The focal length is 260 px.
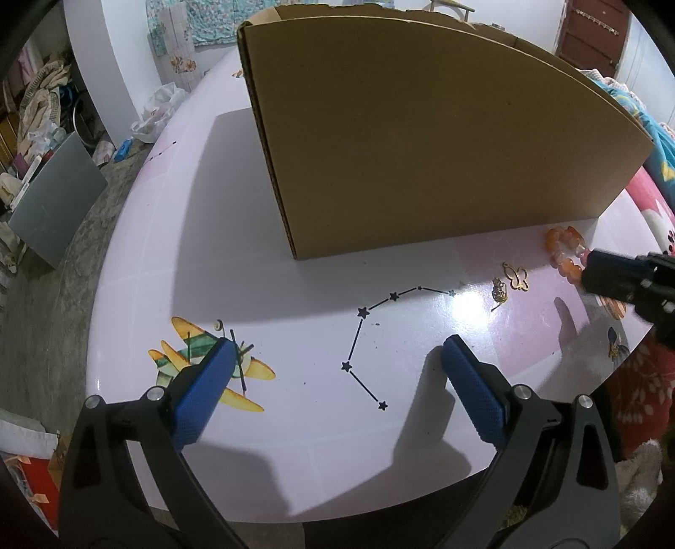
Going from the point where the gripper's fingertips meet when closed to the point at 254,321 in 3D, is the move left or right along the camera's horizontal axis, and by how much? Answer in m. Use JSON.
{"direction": "left", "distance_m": 0.042}

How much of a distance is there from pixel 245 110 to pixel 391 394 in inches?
11.22

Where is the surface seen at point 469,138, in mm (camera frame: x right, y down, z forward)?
(48, -48, 78)

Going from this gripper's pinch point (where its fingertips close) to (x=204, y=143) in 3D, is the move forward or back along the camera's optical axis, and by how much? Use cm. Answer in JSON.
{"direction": "forward", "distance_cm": 6.8}

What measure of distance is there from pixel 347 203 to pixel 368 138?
3.2 centimetres

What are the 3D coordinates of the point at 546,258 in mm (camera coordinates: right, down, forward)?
(146, -7, 139)

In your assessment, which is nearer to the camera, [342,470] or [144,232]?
[342,470]

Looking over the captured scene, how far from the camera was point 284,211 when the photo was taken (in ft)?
0.338

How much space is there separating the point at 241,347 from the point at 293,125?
9.9cm

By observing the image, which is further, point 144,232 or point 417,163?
point 144,232

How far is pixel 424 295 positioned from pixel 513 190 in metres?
0.075

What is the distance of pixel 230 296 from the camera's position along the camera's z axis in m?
0.128

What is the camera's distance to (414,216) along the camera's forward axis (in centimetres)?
11.9

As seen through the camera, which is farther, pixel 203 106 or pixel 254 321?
pixel 203 106

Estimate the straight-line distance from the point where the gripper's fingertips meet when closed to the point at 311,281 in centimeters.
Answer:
3.1

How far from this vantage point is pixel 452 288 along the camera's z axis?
131 mm

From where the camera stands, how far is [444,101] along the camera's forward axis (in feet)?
0.210

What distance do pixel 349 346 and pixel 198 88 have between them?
16.94 inches

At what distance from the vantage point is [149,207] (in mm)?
162

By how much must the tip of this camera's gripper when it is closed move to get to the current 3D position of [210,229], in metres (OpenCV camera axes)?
(-0.082, -0.060, 0.019)

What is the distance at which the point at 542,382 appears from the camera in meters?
0.102

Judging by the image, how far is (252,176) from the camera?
172 mm

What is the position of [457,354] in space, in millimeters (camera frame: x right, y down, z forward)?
(48, 35, 95)

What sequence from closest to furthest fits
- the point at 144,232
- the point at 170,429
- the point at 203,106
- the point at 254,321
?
the point at 170,429, the point at 254,321, the point at 144,232, the point at 203,106

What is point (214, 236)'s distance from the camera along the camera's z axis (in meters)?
0.146

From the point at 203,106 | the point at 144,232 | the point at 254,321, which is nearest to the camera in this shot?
the point at 254,321
